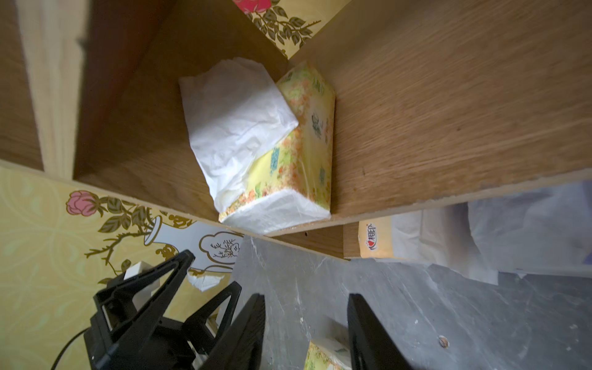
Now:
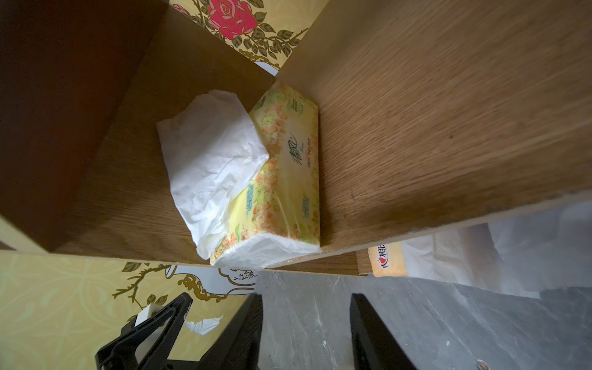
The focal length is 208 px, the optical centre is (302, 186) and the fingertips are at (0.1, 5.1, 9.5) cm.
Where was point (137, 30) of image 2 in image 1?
out of view
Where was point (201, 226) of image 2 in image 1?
[220, 181]
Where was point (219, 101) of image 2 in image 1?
[245, 68]
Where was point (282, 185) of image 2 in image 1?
[305, 152]
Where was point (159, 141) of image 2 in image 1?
[180, 96]
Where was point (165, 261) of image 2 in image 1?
[177, 211]
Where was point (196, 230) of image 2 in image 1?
[215, 184]
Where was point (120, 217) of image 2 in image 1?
[139, 161]
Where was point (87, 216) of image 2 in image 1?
[108, 153]
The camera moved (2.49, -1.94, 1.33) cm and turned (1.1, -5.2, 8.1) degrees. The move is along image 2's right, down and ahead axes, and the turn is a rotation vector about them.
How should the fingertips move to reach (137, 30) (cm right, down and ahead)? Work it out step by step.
Same point in image 1: out of view, so can't triangulate
Depth ≈ 19.3 cm
Right of the camera ≈ -15.3 cm
Down from the camera ≈ -13.5 cm
Offset = (right, down, depth) − fingertips = (-15.3, -13.5, 19.3) − (0.1, 5.1, 9.5) = (-15.4, -18.6, 9.8) cm
Is that point where the fingertips would close? no
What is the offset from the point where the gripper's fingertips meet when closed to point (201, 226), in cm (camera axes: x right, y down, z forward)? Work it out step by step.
Same point in image 1: (220, 181)
Lens distortion: small
Without the rotation = (220, 181) rotated by (-1.1, 5.2, -8.1) degrees = (241, 195)
Disparity in x = 241 − 201 = 40 px
Pixels from centre = 241 − 302 = -61 px
Depth = (focal length × move right − pixels from centre × move ahead) / disparity = (208 × 2.49 − (-61) × 1.33) / 40 = (517.92 − (-81.13)) / 40 = 599.05 / 40 = 15.0 cm
Right of the camera ≈ -7.3 cm
Down from the camera ≈ 2.7 cm
Offset = (right, down, depth) − fingertips = (-7.3, 2.7, 15.0) − (0.1, 5.1, 9.5) = (-7.4, -2.4, 5.5) cm
Is that point where the fingertips would close? no
